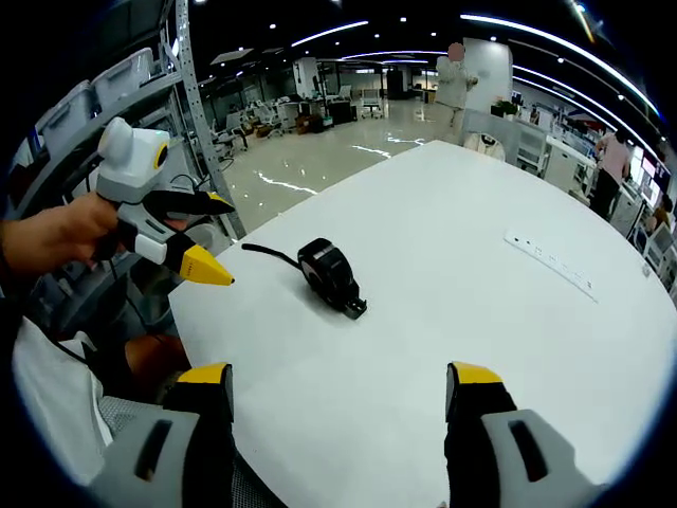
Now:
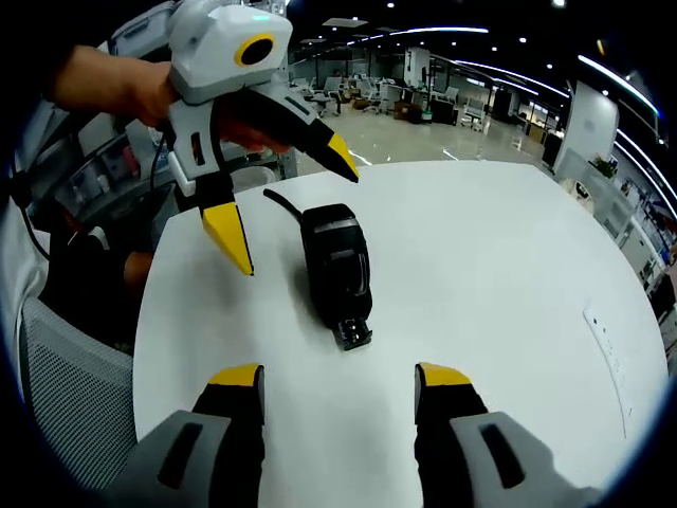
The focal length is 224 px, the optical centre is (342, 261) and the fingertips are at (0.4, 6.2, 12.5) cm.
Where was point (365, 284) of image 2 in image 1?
[351, 276]
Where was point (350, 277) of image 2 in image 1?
[343, 275]
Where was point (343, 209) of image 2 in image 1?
[323, 240]
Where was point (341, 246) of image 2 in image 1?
[333, 261]
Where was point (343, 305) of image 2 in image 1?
[342, 294]
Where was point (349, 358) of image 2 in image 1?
[360, 322]
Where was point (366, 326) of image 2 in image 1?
[361, 300]
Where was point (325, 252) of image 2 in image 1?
[327, 267]
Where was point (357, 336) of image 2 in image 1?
[358, 308]
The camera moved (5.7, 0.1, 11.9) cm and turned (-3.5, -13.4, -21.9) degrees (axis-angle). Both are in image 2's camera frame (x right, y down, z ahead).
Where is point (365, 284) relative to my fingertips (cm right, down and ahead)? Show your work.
Same point in image 1: (351, 276)
Lens distortion: small
Corrected for the turn = (351, 276) rotated by (3.5, 13.4, 21.9) degrees = (400, 275)
Shift in x = 400 − 365 = 35 px
Pixels from centre = 400 − 342 = 58 px
Depth = (focal length × move right − pixels from centre × move ahead) ÷ shift = (224 × 5.7 − 58 × 11.9) ÷ 35 = (1276.8 − 690.2) ÷ 35 = 586.6 ÷ 35 = 16.8 cm
Right of the camera = (x − centre x) × depth ÷ focal length = (365 − 342) × 16.8 ÷ 224 = 1.7 cm
Down from the camera = (y − centre y) × depth ÷ focal length = (284 − 261) × 16.8 ÷ 224 = 1.7 cm
Offset = (right, down, depth) − fingertips = (1.7, 1.7, 16.8) − (0.4, 6.2, 12.5) = (1.3, -4.5, 4.3) cm
Between the fingers? no
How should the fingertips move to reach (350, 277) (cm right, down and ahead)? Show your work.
Same point in image 1: (343, 275)
Lens distortion: small
Corrected for the turn = (343, 275) rotated by (3.5, 13.4, 21.9) degrees = (392, 271)
Shift in x = 392 − 350 = 42 px
Pixels from centre = 392 − 342 = 50 px
Depth = (focal length × move right − pixels from centre × move ahead) ÷ shift = (224 × 5.7 − 50 × 11.9) ÷ 42 = (1276.8 − 595) ÷ 42 = 681.8 ÷ 42 = 16.2 cm
Right of the camera = (x − centre x) × depth ÷ focal length = (350 − 342) × 16.2 ÷ 224 = 0.6 cm
Down from the camera = (y − centre y) × depth ÷ focal length = (277 − 261) × 16.2 ÷ 224 = 1.2 cm
Offset = (right, down, depth) − fingertips = (0.6, 1.2, 16.2) − (0.4, 6.2, 12.5) = (0.2, -5.0, 3.7) cm
Between the fingers? no
